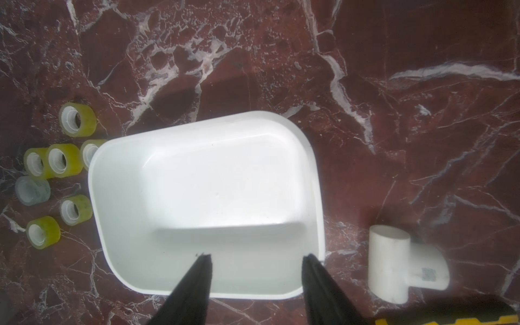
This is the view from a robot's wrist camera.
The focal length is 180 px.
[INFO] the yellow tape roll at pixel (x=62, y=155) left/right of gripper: left
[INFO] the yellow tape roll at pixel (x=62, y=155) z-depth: 11.5 in
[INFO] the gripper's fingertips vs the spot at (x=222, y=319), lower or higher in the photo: higher
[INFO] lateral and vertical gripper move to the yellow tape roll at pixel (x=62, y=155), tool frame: left by 12.3 in / down by 1.4 in
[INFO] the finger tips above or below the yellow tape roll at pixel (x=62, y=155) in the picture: below
